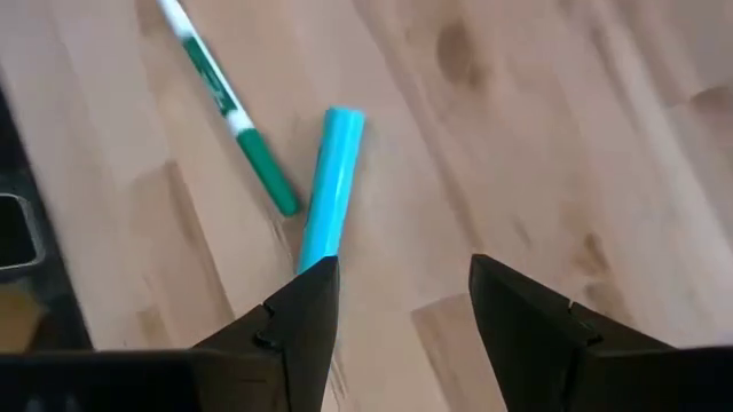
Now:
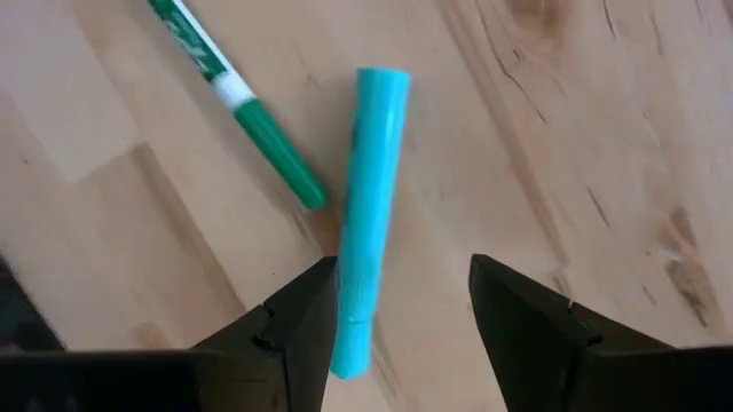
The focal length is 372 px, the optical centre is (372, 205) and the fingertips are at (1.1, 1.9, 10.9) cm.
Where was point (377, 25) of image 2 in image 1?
[347, 80]
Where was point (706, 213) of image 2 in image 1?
[615, 241]
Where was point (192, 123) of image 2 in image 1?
[209, 146]
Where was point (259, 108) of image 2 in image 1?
[255, 135]
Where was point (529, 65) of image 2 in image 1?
[459, 114]
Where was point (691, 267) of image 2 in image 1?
[607, 291]
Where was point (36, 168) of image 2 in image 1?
[99, 176]
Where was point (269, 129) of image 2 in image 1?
[260, 150]
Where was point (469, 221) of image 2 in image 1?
[411, 238]
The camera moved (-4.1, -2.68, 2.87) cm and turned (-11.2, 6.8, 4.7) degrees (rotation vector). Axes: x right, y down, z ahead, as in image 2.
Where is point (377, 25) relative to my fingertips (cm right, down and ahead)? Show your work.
Same point in image 1: (347, 80)
Lens distortion: small
Corrected for the turn = (347, 80) rotated by (11.2, -6.8, -4.7) degrees = (283, -6)
Parallax in x = 283 - 377 = -94 px
Pixels from centre = 283 - 372 = -89 px
Depth = (focal length * move right - pixels from centre * move ahead) / parallax = (372 * (-4.1) - (-89) * 2.87) / (-94) = (-1525.2 - (-255.43)) / (-94) = -1269.77 / (-94) = 13.5 cm
Right of the camera = (x - centre x) * depth / focal length = (377 - 372) * 13.5 / 372 = 0.2 cm
Down from the camera = (y - centre y) * depth / focal length = (25 - 205) * 13.5 / 372 = -6.5 cm
From the fingertips = (right, down, depth) - fingertips = (0.2, -6.5, 13.5) - (1.1, 1.9, 10.9) = (-0.9, -8.4, 2.6) cm
Would closing now pinch that exact spot? no
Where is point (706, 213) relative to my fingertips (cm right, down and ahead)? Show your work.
Same point in image 1: (615, 241)
Lens distortion: small
Corrected for the turn = (615, 241) rotated by (11.2, -6.8, -4.7) degrees = (556, 151)
Parallax in x = 556 - 706 = -150 px
Pixels from centre = 556 - 372 = 184 px
Depth = (focal length * move right - pixels from centre * move ahead) / parallax = (372 * (-4.1) - 184 * 2.87) / (-150) = (-1525.2 - 528.08) / (-150) = -2053.28 / (-150) = 13.7 cm
Right of the camera ≈ 12.5 cm
Down from the camera ≈ 0.3 cm
From the fingertips = (right, down, depth) - fingertips = (12.5, 0.3, 13.7) - (1.1, 1.9, 10.9) = (11.4, -1.6, 2.8) cm
Would closing now pinch that exact spot? no
